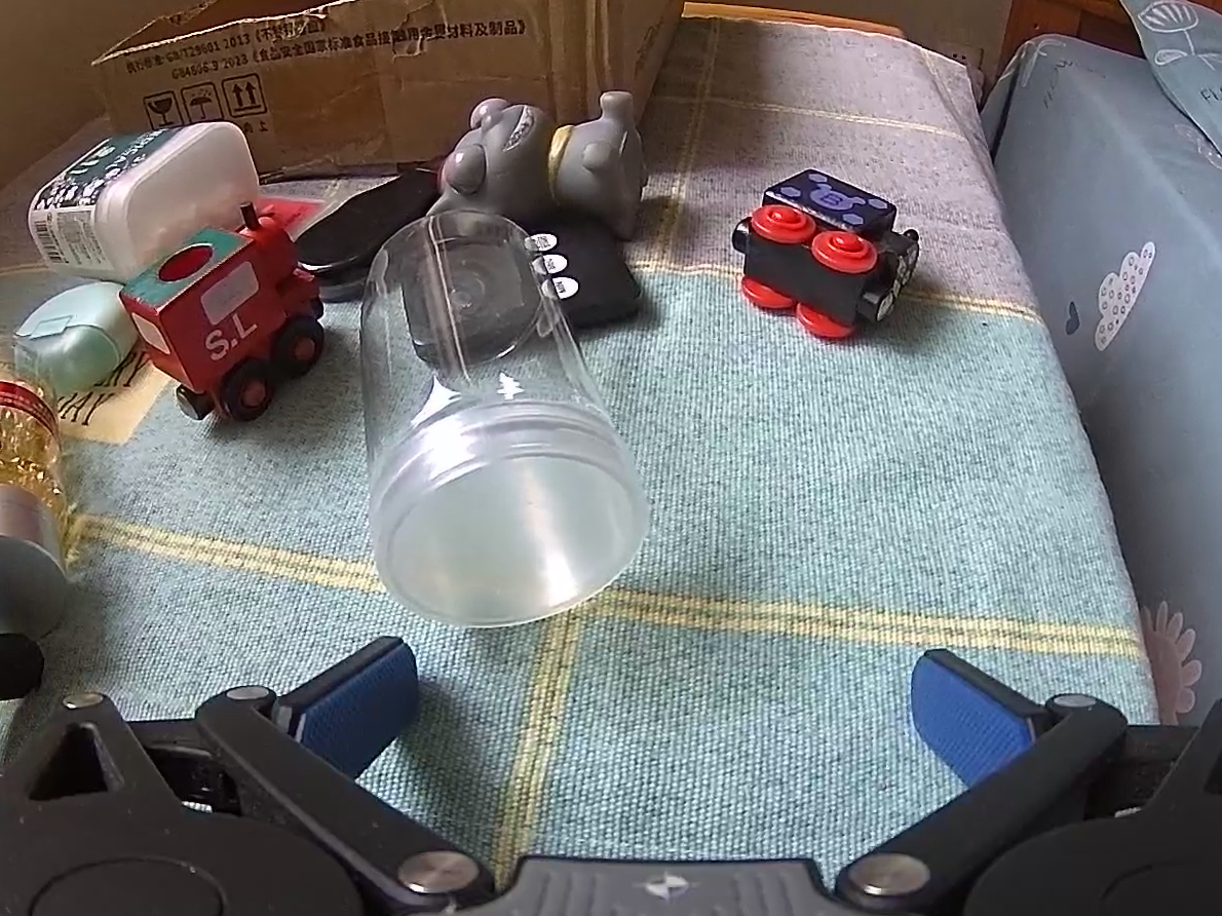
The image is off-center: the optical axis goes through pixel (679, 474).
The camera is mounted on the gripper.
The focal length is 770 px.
Please provide the camera-relative position of the black-and-red toy car as an (x, y, z) triple in cm, using the convention x forward, y left, z up. (20.7, -4.5, 5.9)
